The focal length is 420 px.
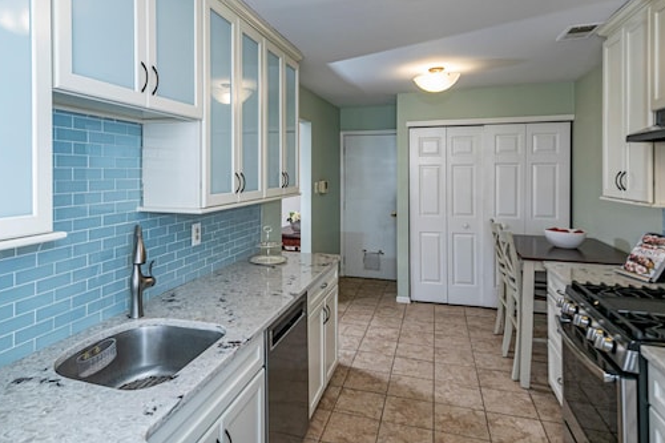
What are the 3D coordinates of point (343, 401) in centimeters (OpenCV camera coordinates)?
(7, 116, 275)

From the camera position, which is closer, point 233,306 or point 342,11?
point 233,306

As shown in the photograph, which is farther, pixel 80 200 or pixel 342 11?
pixel 342 11

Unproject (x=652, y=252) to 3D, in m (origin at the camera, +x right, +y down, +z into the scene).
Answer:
(1.74, 0.17, 2.45)

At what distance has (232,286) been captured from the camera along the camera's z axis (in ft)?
7.07

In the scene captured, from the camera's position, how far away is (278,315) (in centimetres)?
180

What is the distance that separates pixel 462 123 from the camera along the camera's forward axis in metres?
4.66

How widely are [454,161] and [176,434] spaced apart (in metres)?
4.23

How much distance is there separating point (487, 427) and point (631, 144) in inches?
70.6

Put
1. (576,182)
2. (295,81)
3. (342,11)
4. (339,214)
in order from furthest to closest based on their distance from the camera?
1. (339,214)
2. (576,182)
3. (295,81)
4. (342,11)

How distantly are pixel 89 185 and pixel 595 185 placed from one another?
407cm

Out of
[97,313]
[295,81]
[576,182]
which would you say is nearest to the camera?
[97,313]

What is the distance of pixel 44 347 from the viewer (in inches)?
54.2

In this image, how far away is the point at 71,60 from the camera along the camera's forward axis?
112cm

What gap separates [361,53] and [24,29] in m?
2.51

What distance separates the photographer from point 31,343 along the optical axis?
52.5 inches

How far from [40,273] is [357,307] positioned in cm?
366

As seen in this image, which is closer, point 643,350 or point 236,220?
point 643,350

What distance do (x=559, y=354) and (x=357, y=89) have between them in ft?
10.2

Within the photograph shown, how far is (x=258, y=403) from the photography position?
1.65 m

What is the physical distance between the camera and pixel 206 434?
4.11 ft

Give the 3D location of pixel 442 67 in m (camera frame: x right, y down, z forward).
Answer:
(0.92, -1.31, 3.64)

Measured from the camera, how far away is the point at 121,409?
1.03 meters
